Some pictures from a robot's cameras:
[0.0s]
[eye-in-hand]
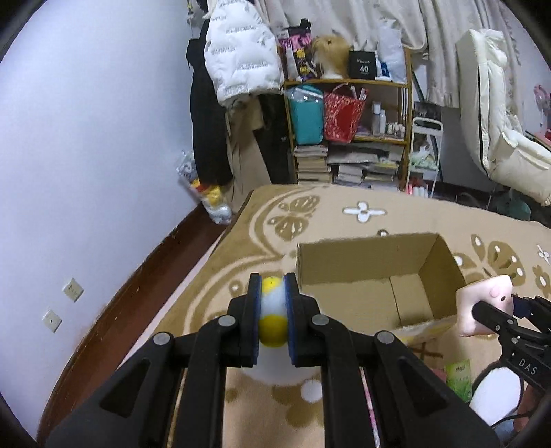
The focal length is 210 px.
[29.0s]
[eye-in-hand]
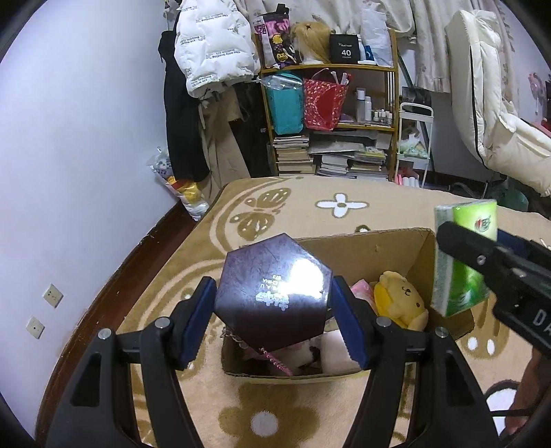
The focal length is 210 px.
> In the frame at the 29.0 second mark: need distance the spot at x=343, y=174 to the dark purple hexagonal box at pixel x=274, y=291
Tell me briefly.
I get 114.6 cm.
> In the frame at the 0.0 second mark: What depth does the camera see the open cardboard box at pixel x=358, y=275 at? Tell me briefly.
Depth: 34.4 cm.
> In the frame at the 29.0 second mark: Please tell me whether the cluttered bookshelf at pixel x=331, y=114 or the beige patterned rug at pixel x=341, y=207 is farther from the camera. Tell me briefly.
The farther one is the cluttered bookshelf.
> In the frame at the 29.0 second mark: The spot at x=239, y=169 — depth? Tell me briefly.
That's 114.5 cm.
